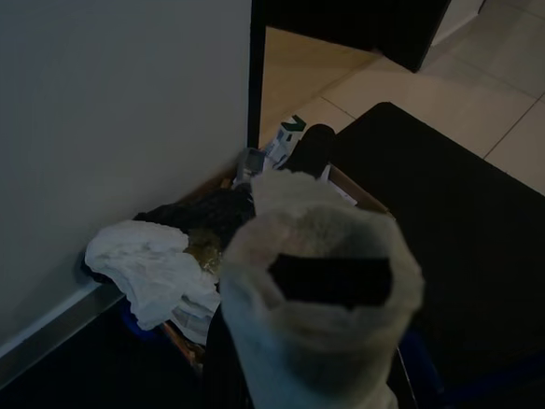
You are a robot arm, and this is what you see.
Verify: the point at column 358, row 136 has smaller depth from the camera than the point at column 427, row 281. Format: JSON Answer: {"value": false}
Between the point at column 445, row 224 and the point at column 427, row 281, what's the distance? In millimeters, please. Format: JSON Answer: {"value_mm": 168}
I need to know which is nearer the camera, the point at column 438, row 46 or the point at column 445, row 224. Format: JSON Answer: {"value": "point at column 445, row 224"}
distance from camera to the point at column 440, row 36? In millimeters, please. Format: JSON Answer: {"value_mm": 1285}
